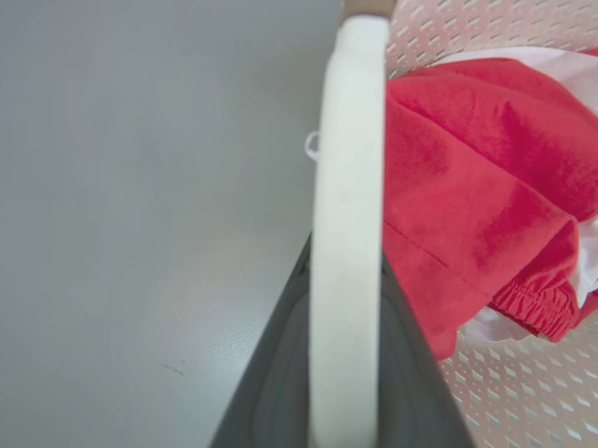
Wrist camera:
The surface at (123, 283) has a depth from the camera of 22 centimetres.
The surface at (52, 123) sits 20 centimetres from the camera.
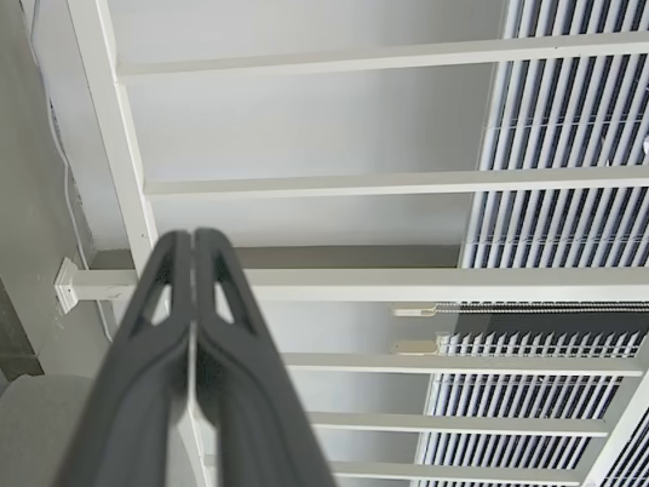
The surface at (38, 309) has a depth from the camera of 86 centimetres.
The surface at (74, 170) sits 102 centimetres from the camera.
